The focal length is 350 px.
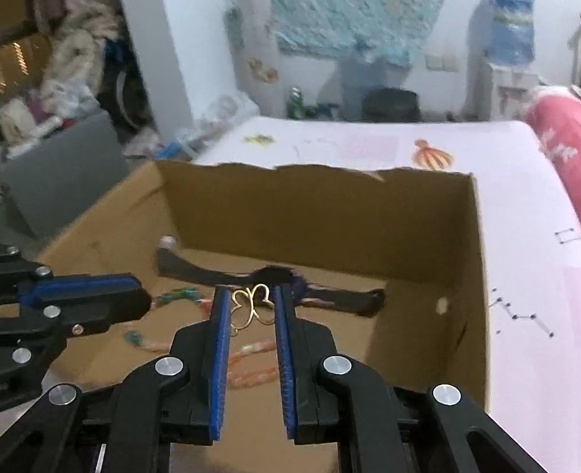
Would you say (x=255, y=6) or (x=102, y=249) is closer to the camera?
(x=102, y=249)

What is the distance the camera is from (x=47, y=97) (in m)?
1.360

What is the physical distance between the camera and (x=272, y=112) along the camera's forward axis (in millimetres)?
1884

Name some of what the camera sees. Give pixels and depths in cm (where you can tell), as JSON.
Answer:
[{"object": "open cardboard box", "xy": [306, 202], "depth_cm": 29.9}, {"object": "dark smartwatch", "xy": [277, 275]}, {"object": "thin black bead chain", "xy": [338, 298]}]

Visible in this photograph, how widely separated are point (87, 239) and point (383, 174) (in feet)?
0.812

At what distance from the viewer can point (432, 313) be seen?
0.907 ft

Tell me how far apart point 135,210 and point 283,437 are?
23.9 centimetres

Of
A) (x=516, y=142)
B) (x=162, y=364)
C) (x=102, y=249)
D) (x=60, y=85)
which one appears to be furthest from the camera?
(x=60, y=85)

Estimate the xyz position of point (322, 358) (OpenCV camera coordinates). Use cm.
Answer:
(0.8, 3.0, 8.3)

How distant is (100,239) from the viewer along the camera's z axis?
0.913 ft

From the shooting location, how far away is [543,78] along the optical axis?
1.369 metres

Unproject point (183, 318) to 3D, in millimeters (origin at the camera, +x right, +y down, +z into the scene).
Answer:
(-97, 77, 310)

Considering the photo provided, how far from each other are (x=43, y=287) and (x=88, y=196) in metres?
1.498

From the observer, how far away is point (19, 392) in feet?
0.273

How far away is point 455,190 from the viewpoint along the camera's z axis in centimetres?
24.3

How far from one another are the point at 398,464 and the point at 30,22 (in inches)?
113.92

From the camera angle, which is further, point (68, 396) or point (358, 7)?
point (358, 7)

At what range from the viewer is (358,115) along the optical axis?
178.2cm
